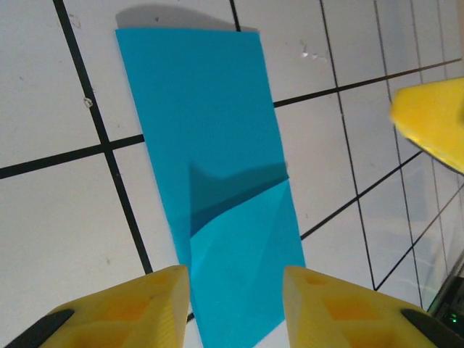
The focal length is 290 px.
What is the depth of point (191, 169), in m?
0.159
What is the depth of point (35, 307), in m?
0.115
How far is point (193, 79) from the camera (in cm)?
16.0
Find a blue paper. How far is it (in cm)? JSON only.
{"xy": [199, 81], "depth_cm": 16.2}
